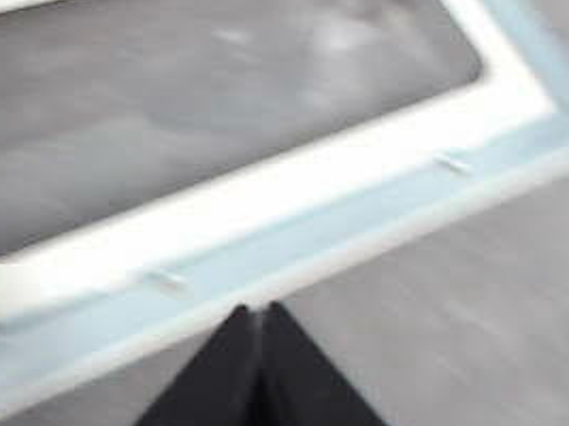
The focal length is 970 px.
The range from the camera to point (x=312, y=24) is 0.43 m.
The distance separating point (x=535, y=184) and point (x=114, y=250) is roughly 0.21 m.
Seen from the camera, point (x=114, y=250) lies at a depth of 0.31 m.
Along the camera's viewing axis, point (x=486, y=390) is 0.38 m out.
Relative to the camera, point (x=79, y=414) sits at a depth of 0.33 m.
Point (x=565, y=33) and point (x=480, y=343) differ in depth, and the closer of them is point (x=480, y=343).
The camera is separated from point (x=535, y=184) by 0.43 m.
